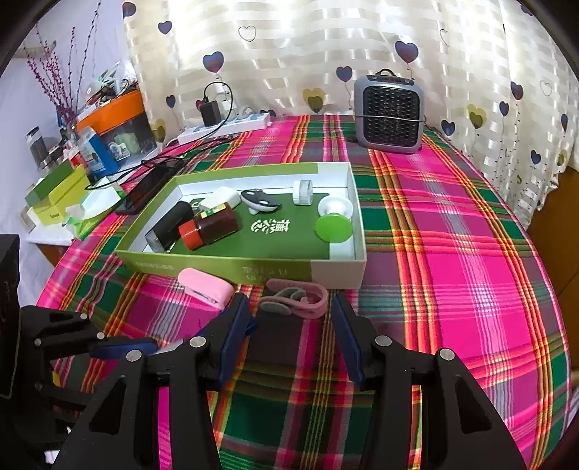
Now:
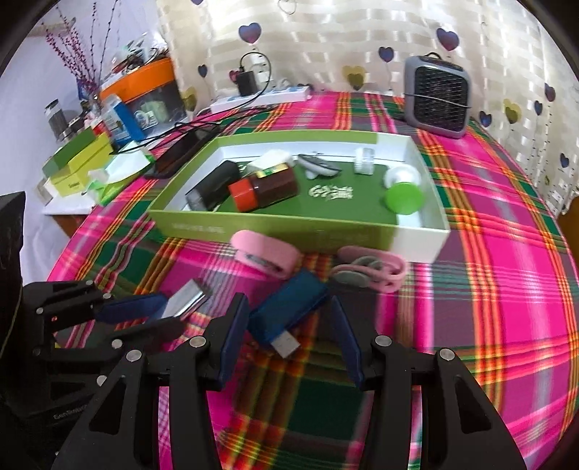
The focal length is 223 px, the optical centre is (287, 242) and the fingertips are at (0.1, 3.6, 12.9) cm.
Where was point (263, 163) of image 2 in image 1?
[212, 202]
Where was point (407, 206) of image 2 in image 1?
[336, 235]
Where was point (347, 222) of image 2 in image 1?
[265, 261]
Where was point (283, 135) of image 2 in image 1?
[232, 172]
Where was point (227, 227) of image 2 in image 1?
[176, 265]
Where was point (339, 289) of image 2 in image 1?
[268, 317]
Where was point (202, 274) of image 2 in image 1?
[160, 305]
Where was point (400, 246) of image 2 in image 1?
[320, 277]
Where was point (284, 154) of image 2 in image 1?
[231, 192]
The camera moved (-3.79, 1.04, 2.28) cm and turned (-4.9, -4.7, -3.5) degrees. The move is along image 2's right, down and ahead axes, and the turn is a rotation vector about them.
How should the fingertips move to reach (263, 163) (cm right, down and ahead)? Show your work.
In image 1: (212, 202)
Lens distortion: too large to triangulate
Estimated depth ≈ 21.5 cm
Right of the camera ≈ -2.4 cm
Down from the camera ≈ -8.0 cm
Offset = (right, down, depth) - fingertips = (-2.4, -8.0, 21.5) - (0.1, 3.6, 12.9) = (-2.5, -11.6, 8.6) cm
Between the fingers? no
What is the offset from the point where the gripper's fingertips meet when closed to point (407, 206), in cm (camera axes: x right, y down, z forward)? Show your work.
In image 1: (336, 235)
Lens distortion: too large to triangulate
Estimated depth ≈ 16.2 cm
Right of the camera ≈ 9.8 cm
Down from the camera ≈ -2.9 cm
Offset = (right, down, depth) - fingertips = (9.8, -2.9, 16.2) - (0.1, 3.6, 12.9) = (9.7, -6.5, 3.3) cm
Between the fingers? no
